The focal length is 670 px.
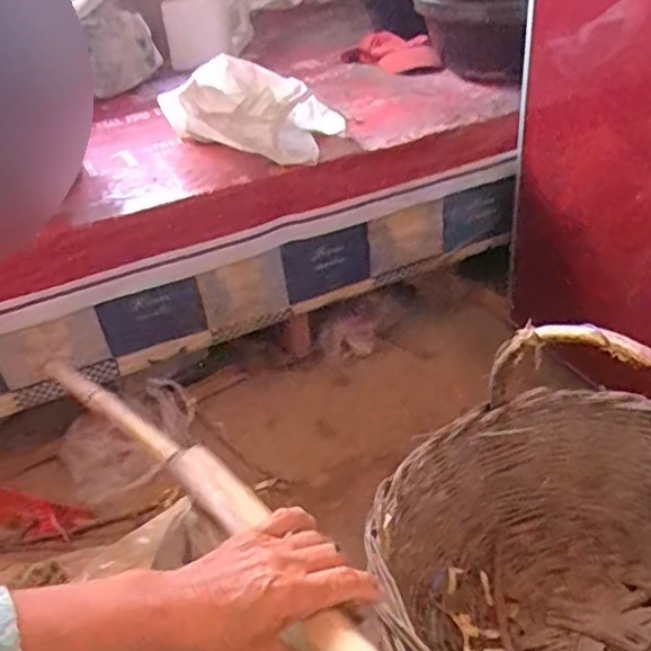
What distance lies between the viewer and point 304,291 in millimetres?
1219

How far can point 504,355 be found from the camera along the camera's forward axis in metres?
0.812

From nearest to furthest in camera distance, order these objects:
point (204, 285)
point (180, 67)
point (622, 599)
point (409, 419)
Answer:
1. point (622, 599)
2. point (204, 285)
3. point (409, 419)
4. point (180, 67)

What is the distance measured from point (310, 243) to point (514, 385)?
0.452 meters

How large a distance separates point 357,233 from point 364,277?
0.092 meters

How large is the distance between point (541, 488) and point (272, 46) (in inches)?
52.44

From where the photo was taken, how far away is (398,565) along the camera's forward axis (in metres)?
0.831

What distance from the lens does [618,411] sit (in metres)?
0.920

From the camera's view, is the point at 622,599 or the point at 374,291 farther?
the point at 374,291

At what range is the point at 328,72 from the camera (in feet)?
4.875

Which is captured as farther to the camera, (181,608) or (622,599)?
(622,599)

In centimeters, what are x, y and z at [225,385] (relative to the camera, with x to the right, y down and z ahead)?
(-18.4, 11.1, 124.0)

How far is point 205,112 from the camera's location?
42.47 inches

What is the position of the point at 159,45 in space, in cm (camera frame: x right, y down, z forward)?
(-39.7, -66.8, 160.6)

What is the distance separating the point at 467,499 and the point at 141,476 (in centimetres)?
53.1

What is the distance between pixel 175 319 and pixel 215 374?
16.1 centimetres

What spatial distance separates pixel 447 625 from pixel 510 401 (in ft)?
0.960

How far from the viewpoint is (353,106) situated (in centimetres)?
132.2

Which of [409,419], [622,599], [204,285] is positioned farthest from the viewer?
[409,419]

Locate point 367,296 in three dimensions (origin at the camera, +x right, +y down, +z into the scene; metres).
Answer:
(0.081, -0.055, 1.283)

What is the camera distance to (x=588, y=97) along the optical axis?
108.5 cm

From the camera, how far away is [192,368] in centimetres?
118.8

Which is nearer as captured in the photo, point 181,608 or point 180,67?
point 181,608
